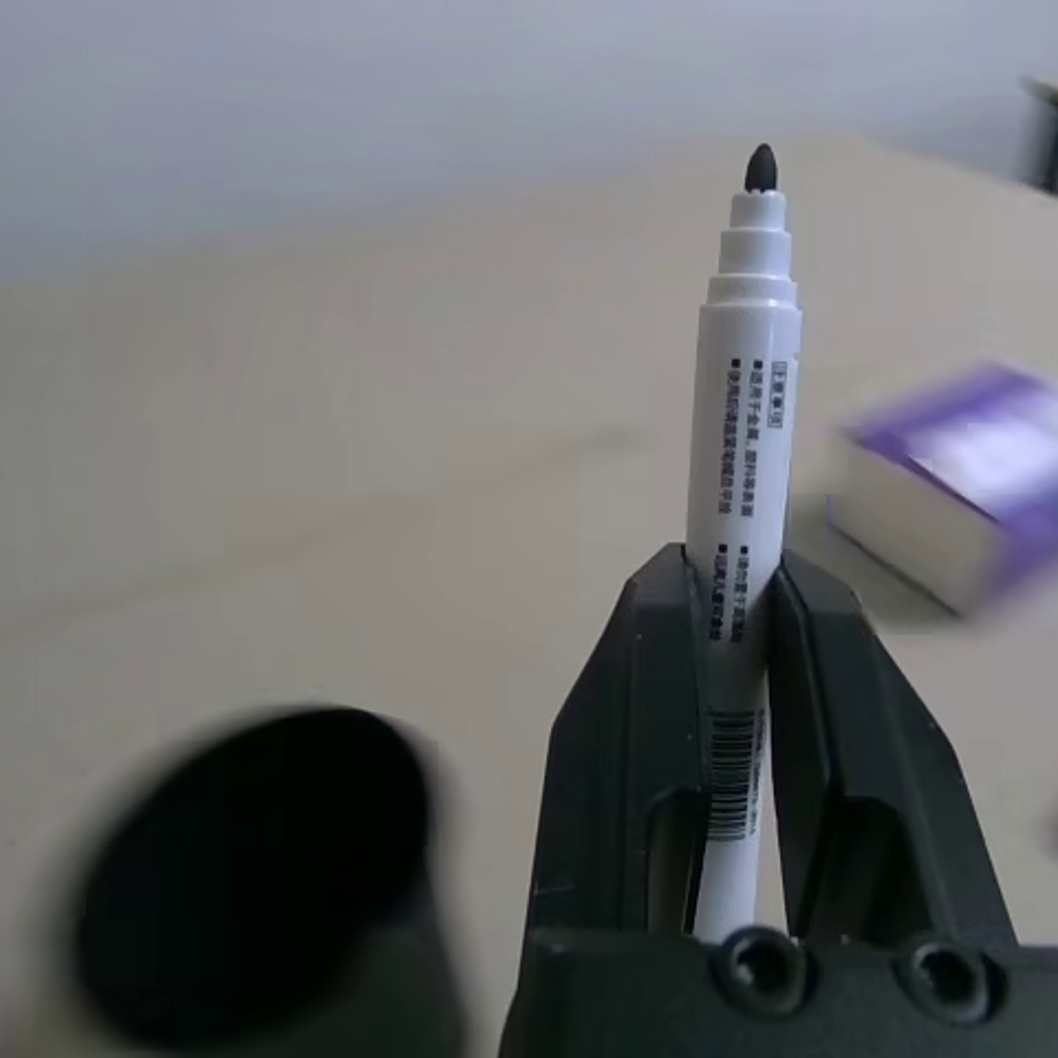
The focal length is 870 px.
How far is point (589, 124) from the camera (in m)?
0.969
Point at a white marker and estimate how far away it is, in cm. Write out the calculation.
Location: (750, 320)
Endpoints: (685, 539), (782, 546)
Size in pixels = √((782 - 685)² + (546 - 539)²) = 97 px
Real size ≈ 1.4 cm
Distance = focal length × real size / size in pixels = 870 × 1.4 / 97 = 12.6 cm
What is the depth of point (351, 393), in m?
0.593
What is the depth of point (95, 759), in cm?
36.9
